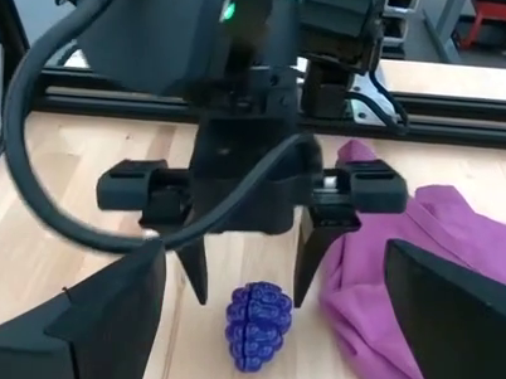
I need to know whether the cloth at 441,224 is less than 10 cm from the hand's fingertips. No
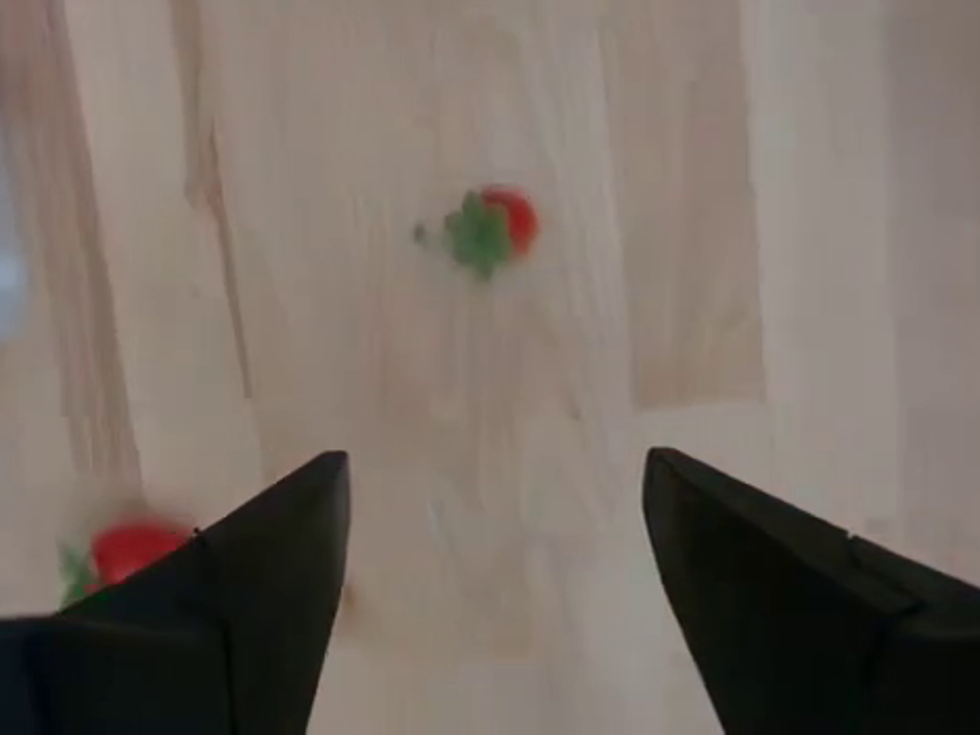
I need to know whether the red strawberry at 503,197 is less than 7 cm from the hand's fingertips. No
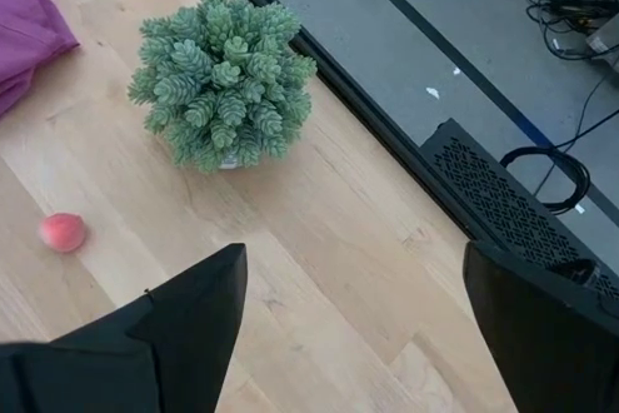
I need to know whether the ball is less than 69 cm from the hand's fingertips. Yes
